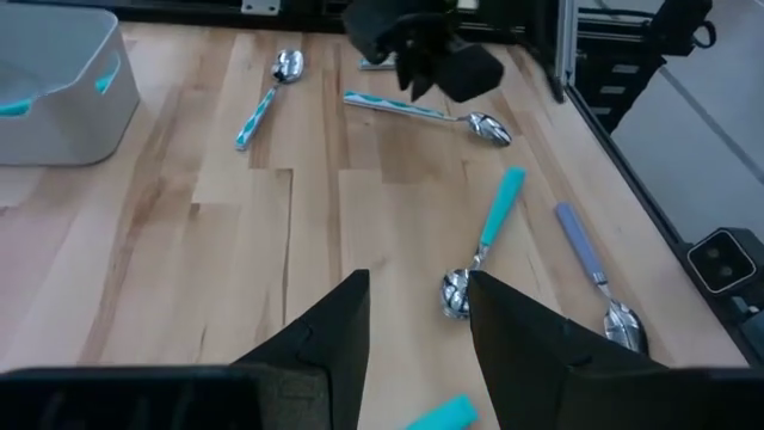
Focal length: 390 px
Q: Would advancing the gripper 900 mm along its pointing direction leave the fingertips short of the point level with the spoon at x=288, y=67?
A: No
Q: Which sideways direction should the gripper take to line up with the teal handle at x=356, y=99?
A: left
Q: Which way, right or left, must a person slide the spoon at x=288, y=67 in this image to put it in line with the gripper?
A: right
